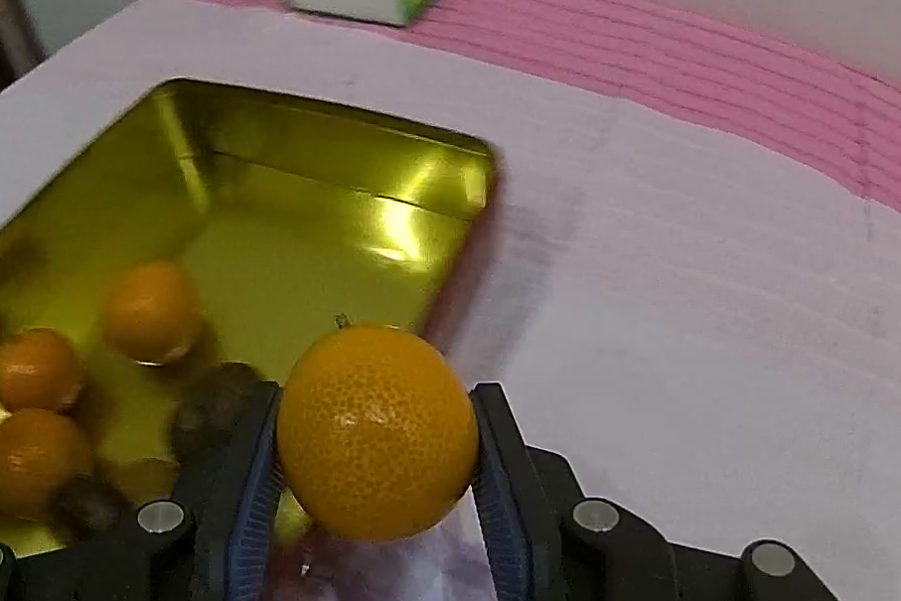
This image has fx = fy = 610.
Prompt: What would you say the width of the bumpy round orange fruit at x=375, y=414 is (cm)? Digits only.
Response: 3.4

Prompt: Estimate the distance from the camera to the bumpy round orange fruit at x=375, y=414. Answer in cm. Digits only.
Response: 9.4

